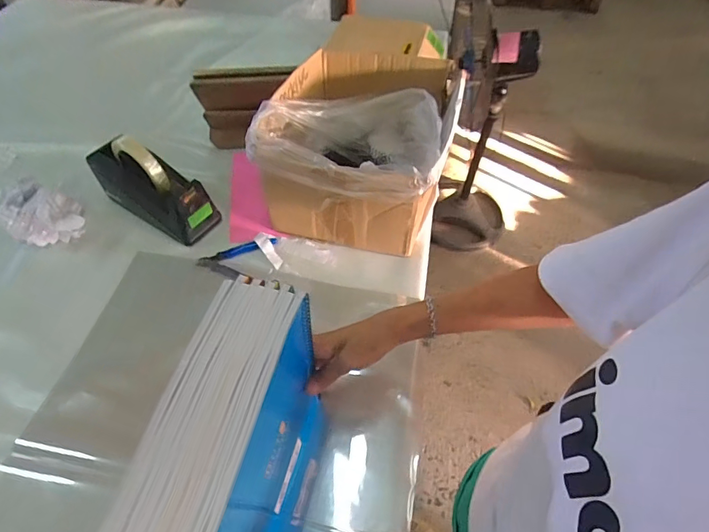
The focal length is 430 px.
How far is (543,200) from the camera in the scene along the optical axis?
1.776m

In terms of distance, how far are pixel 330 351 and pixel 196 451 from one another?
176 millimetres

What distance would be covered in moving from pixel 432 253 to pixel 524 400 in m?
0.574

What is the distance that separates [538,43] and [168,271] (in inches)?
43.07

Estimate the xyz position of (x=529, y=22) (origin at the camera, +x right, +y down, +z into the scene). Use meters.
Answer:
(0.945, -1.315, 2.303)

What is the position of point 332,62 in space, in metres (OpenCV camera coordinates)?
(-0.037, -0.337, 0.706)

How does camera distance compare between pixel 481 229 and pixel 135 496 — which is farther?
pixel 481 229

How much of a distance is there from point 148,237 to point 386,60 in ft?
1.560

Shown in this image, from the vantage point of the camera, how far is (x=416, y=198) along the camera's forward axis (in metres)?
0.542

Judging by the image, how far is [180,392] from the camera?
1.005ft

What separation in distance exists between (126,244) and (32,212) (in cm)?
12.6

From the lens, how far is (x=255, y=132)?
55.9 cm

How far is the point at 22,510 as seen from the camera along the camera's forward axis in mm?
475

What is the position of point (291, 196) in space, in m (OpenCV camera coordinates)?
(-0.090, -0.099, 0.609)

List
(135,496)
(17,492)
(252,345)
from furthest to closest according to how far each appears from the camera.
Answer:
(17,492) > (252,345) > (135,496)

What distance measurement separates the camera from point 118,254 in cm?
65.6

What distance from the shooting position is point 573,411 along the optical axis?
0.276 meters

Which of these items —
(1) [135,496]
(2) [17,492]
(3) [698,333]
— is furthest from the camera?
(2) [17,492]

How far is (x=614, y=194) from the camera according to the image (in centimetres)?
175.0

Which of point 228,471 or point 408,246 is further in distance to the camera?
point 408,246

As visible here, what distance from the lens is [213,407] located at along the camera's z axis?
30.3 cm

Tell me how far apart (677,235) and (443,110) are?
0.546 m

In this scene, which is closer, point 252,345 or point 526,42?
point 252,345
